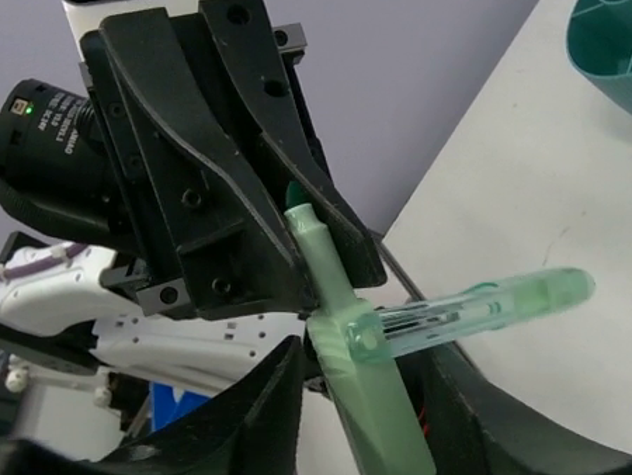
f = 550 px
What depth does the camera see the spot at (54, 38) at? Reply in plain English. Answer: By my estimate, the spot at (54, 38) is 59.6 cm from the camera.
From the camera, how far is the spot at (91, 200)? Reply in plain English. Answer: In camera coordinates, the spot at (91, 200) has a depth of 26.3 cm.
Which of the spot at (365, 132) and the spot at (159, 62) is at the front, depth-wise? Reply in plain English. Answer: Of the spot at (365, 132) and the spot at (159, 62), the camera is closer to the spot at (159, 62).
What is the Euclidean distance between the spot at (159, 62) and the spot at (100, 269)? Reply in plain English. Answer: The straight-line distance between the spot at (159, 62) and the spot at (100, 269) is 23.2 cm.
